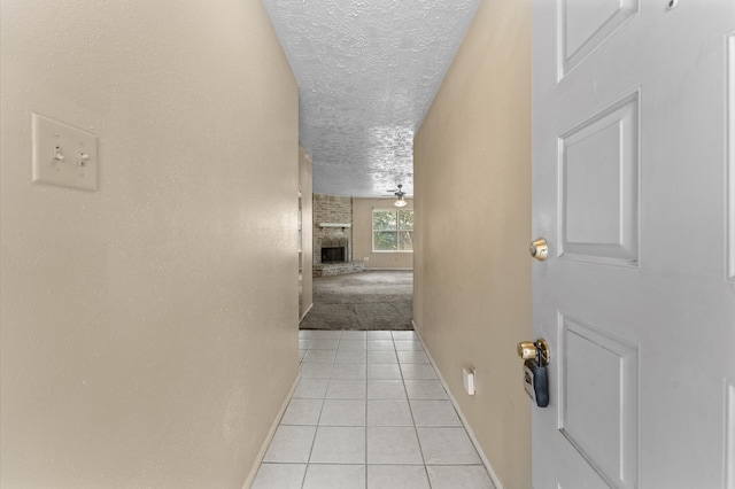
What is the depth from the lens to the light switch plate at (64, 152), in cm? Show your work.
Edges: (32, 113), (96, 190)
Actual span across the view ≈ 18.8 cm
Span in pixels = √((96 − 32)² + (190 − 113)²) = 100 px
Focal length ≈ 310 px
Distance = focal length × actual span ÷ span in pixels = 310 × 18.8 ÷ 100 = 58.3 cm
